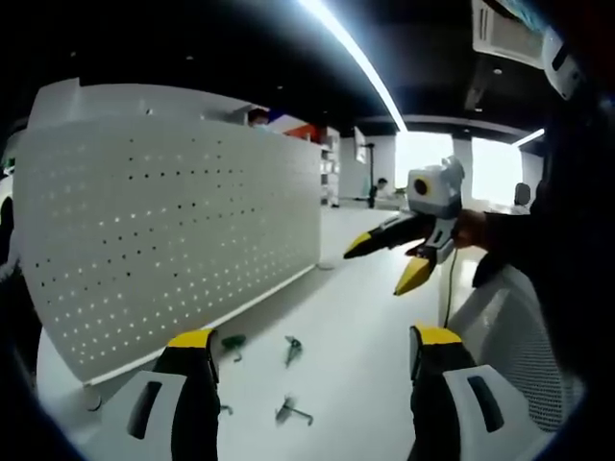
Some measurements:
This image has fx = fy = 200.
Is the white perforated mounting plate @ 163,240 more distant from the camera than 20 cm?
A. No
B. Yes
B
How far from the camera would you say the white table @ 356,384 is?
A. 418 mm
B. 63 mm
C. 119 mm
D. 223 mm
D
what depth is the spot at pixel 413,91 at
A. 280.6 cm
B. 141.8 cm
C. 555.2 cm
A
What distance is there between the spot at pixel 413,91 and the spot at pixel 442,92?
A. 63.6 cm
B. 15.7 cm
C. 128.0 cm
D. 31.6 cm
A
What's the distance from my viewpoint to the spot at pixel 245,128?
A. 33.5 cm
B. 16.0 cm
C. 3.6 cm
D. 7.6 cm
A
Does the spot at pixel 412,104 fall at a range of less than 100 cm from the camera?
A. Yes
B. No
B
